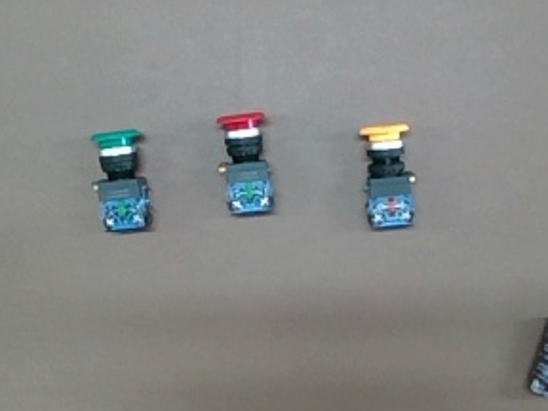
The spot at column 430, row 345 appears at a camera distance of 60 centimetres.
The distance of the spot at column 286, row 231 from the spot at column 78, row 248 is about 17 centimetres.
In the real scene, the spot at column 505, row 185 and the spot at column 430, row 345 are separated by 14 centimetres, point to point.
Relative to the camera, the spot at column 78, row 248 sits at a depth of 61 centimetres.
